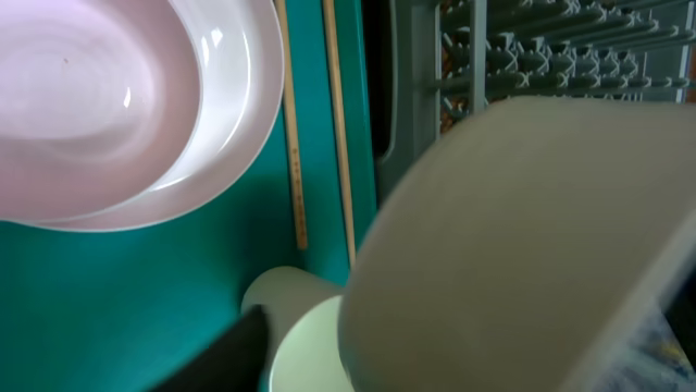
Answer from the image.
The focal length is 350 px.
1. In three-dimensional space, how far apart are the surface at <238, 130> and the surface at <517, 81>?
1: 18.5 centimeters
2: 40.4 centimeters
1
2. So how far away from us is the surface at <517, 81> in this picture?
1: 45.6 centimeters
2: 23.5 centimeters
3: 6.2 centimeters
4: 12.1 centimeters
2
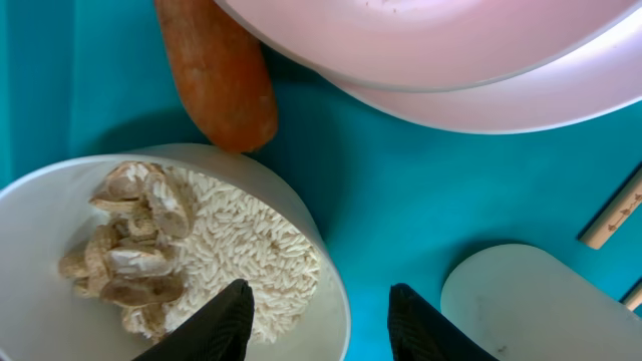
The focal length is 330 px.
3. In three-dimensional space, how far apart are the surface at <578, 259> and the surface at <93, 286>?
1: 35.7 centimeters
2: 21.2 centimeters
2
4. So how far away from us is the surface at <93, 286> in this picture?
1: 12.5 centimeters
2: 6.7 centimeters
1
